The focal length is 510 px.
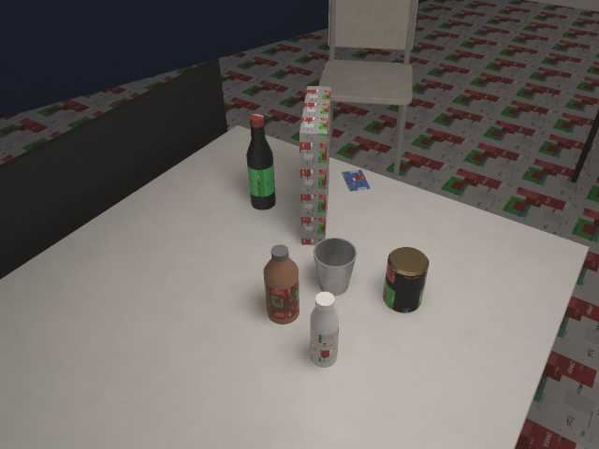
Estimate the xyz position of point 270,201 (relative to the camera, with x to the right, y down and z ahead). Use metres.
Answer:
(-0.068, -0.054, 1.212)

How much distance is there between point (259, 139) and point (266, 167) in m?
0.068

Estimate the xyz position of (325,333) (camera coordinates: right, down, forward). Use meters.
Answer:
(0.041, 0.175, 0.820)

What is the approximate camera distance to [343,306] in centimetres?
98.6

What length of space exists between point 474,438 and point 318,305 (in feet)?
1.024

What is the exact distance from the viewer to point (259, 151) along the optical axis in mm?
1122

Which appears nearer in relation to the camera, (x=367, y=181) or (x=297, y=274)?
(x=297, y=274)

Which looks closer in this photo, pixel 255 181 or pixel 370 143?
pixel 255 181

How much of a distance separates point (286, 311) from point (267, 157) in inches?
14.61

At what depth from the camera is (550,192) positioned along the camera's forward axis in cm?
250.5

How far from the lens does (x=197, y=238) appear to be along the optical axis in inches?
45.12

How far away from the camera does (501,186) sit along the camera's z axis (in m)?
2.548

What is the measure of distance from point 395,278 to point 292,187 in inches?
17.97

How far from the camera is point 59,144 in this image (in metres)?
1.122

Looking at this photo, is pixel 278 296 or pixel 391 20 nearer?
pixel 278 296

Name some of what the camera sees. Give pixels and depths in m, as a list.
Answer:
- cup (334, 256): 1.023 m
- can (405, 280): 0.908 m
- bottle (260, 166): 1.139 m
- box (314, 164): 0.982 m

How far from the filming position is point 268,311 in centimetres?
95.4

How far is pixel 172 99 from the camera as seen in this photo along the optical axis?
4.443ft
